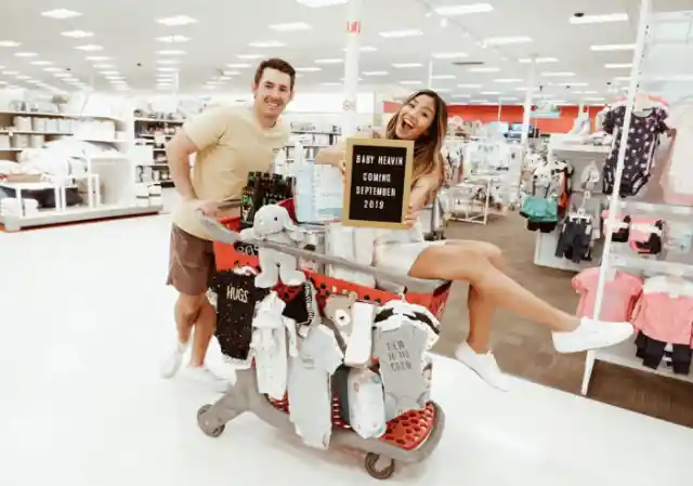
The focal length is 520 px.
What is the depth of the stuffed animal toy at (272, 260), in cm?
195.2
